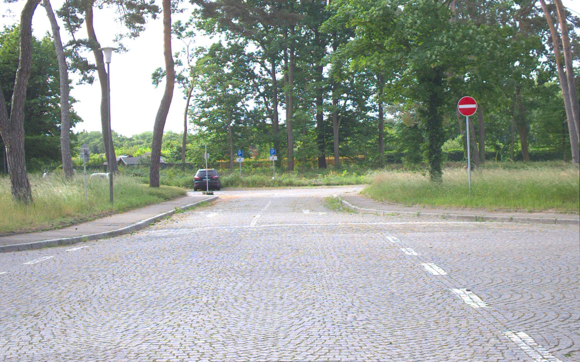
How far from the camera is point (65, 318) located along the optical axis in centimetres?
1035

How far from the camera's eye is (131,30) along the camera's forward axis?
56.3m

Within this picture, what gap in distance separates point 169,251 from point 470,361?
11.0m

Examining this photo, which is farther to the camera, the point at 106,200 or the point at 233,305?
the point at 106,200

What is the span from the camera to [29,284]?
13.5 metres

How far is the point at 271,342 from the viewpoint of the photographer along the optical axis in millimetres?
8666

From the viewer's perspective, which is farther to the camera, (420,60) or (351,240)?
(420,60)

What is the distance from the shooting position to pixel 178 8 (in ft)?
168

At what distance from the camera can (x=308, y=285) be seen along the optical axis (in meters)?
12.6

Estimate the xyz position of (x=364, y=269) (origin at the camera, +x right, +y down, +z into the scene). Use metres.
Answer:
(1.05, 1.27, 14.32)

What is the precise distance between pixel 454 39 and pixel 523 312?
23284 millimetres

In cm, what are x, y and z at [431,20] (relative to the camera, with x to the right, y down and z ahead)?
(455, -495, 3285)

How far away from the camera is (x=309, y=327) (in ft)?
30.9

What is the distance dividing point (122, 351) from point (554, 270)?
7.20m

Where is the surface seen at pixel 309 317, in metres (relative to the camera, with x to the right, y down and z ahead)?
(0.21, 1.35, 10.02)

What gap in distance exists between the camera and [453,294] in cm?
1157

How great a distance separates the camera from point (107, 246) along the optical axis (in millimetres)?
20492

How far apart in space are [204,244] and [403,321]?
1010cm

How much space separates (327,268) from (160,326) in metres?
5.26

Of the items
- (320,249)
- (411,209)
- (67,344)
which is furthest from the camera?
(411,209)

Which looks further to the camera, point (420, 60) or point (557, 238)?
point (420, 60)

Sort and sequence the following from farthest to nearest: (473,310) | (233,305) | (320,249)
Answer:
(320,249)
(233,305)
(473,310)

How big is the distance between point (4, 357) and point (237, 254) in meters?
8.77
